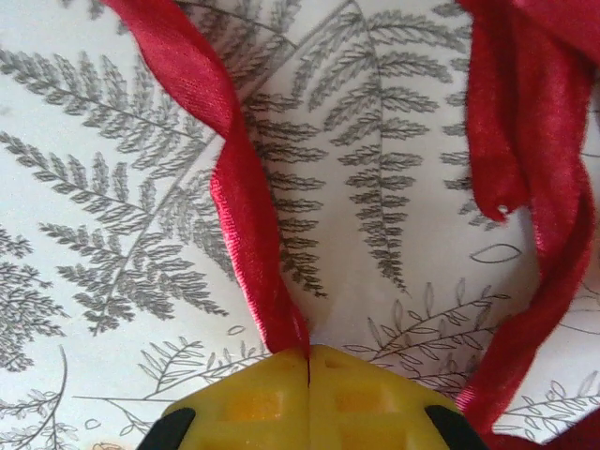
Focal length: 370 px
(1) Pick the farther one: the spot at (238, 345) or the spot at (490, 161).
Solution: The spot at (238, 345) is the farther one.
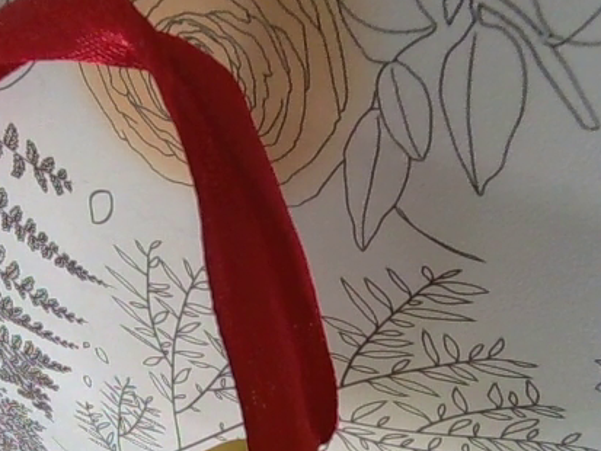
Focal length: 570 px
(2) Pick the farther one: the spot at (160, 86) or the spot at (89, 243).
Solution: The spot at (89, 243) is the farther one.
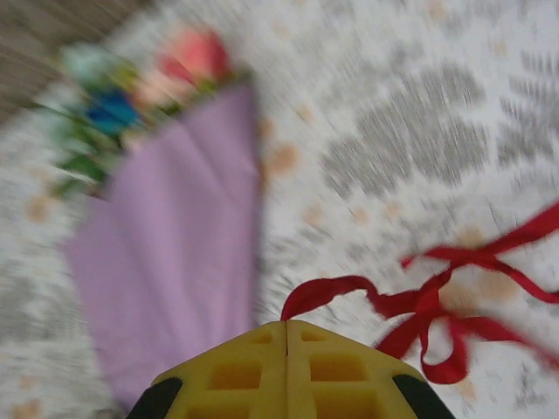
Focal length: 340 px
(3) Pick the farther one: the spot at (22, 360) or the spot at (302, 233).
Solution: The spot at (22, 360) is the farther one.
